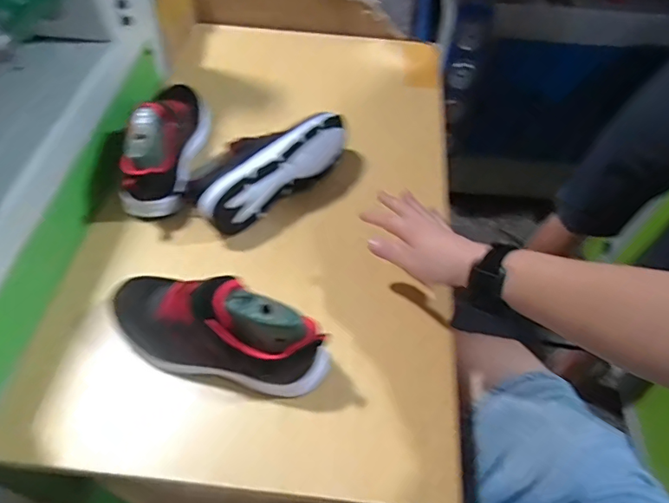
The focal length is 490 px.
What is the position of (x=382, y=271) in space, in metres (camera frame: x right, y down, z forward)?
(0.060, 0.025, 0.620)

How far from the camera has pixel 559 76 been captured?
4.462ft

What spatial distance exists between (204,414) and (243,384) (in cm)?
5.0

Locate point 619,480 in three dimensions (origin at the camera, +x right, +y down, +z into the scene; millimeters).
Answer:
(283, 228, 490)

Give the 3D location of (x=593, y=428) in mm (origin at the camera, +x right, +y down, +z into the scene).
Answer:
(276, 189, 527)

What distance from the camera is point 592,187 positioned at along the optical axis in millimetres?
990

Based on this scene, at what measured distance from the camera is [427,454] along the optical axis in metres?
0.490

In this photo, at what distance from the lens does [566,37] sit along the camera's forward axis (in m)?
1.250

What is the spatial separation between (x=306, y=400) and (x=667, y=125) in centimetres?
66.2

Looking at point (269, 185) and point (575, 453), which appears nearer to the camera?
point (575, 453)

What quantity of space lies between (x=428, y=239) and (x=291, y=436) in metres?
0.252

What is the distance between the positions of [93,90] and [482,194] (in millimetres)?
1341

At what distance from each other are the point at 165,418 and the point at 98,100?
0.445m

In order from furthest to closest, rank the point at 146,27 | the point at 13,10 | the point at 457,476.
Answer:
1. the point at 146,27
2. the point at 13,10
3. the point at 457,476

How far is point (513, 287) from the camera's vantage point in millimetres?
479

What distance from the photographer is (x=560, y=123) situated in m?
1.433

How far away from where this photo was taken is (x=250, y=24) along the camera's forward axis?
0.978 m

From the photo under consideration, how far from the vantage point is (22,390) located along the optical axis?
500 millimetres

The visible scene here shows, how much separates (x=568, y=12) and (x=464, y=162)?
1.663 ft

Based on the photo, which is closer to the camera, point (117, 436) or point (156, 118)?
point (117, 436)

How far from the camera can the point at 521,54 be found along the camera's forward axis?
1309 mm

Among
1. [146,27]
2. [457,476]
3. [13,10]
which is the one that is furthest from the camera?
[146,27]
